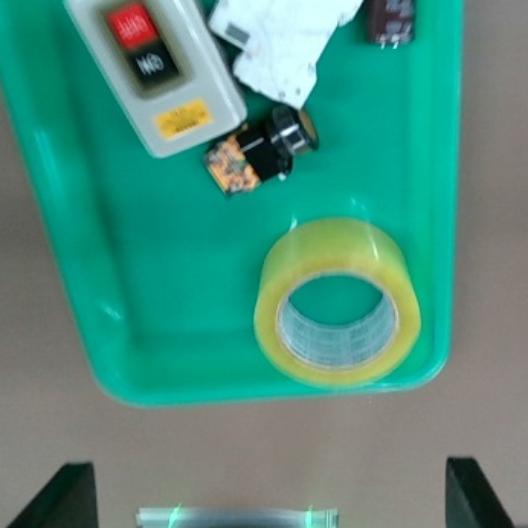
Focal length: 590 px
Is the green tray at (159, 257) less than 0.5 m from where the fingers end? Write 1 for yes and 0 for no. 1
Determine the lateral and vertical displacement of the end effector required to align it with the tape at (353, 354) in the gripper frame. 0.040 m right, 0.037 m down
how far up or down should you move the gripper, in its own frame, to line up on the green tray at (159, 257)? 0.032 m up
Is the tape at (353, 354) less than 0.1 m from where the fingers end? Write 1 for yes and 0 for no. 0
